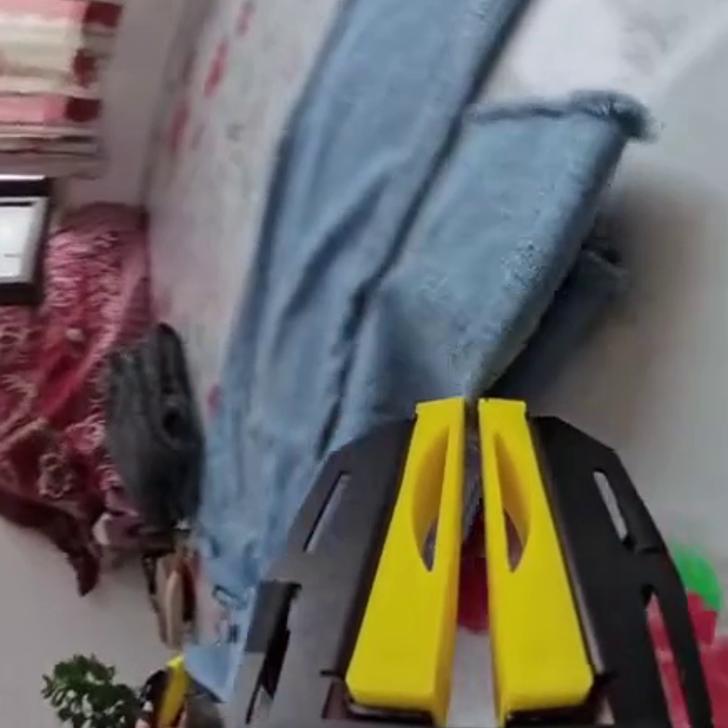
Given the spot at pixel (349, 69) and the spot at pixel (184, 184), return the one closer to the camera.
spot at pixel (349, 69)
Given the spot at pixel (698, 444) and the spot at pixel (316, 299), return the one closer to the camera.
spot at pixel (698, 444)
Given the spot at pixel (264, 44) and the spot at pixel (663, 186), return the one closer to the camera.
spot at pixel (663, 186)
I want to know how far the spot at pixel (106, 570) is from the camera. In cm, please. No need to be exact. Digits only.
152
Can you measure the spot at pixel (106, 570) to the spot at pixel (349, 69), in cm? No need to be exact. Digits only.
178
